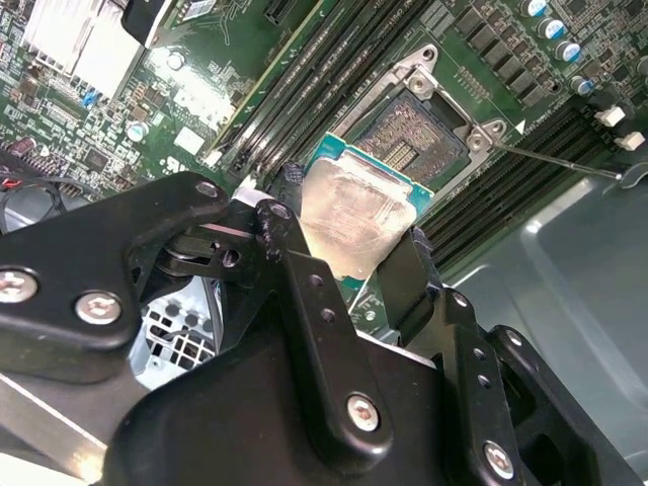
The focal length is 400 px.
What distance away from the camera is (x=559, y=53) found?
190mm

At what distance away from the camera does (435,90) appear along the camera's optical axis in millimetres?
202

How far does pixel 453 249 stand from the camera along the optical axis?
0.851 ft

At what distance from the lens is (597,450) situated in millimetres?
85

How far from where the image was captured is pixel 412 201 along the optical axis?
142mm

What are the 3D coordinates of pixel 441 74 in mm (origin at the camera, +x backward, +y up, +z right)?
(-199, 83, 60)

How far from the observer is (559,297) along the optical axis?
0.205 m

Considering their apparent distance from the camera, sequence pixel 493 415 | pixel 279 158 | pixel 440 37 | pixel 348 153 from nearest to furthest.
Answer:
pixel 493 415, pixel 348 153, pixel 440 37, pixel 279 158

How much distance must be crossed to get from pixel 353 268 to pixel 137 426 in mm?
111

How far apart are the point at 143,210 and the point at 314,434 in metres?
0.057

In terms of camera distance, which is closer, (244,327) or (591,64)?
(244,327)

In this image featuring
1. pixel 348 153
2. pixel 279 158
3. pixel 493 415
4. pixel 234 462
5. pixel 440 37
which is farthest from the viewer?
pixel 279 158

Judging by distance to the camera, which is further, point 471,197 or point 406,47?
point 471,197

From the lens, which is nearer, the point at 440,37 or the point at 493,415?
the point at 493,415

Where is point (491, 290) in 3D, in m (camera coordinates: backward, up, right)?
(-0.243, -0.030, 0.103)

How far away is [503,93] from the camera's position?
0.205 metres

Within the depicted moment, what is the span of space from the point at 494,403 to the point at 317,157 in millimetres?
89

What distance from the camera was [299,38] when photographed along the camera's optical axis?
0.594 feet

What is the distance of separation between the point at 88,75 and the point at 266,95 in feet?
0.285

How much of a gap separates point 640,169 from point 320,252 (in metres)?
0.179

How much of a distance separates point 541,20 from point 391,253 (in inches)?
5.32

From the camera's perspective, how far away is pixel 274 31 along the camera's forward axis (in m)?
0.190

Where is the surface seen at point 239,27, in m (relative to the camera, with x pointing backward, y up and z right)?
(-0.190, 0.101, -0.039)
